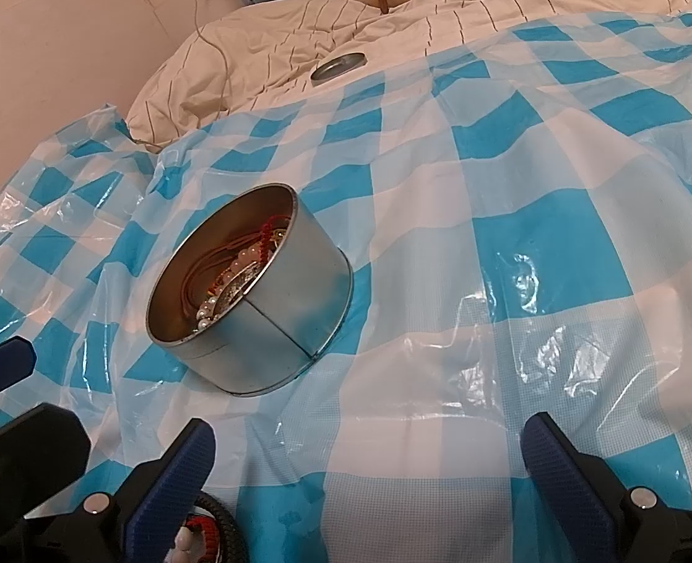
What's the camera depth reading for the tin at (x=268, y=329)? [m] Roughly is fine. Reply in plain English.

The depth at the tin at (x=268, y=329) is 0.15 meters.

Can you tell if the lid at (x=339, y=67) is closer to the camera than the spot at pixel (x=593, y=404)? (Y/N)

N.

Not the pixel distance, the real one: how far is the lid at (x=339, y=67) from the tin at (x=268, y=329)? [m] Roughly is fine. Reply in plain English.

distance from the lid at (x=339, y=67) to the tin at (x=268, y=329) is roughly 0.58 meters

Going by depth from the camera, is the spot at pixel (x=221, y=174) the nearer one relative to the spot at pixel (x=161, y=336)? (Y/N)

N.

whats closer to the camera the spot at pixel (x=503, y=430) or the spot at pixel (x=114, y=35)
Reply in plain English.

For the spot at pixel (x=503, y=430) versus the spot at pixel (x=114, y=35), closer to the camera is the spot at pixel (x=503, y=430).

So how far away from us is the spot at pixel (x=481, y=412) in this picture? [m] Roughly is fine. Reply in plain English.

Looking through the camera, the spot at pixel (x=481, y=412) is about 0.11 meters away.

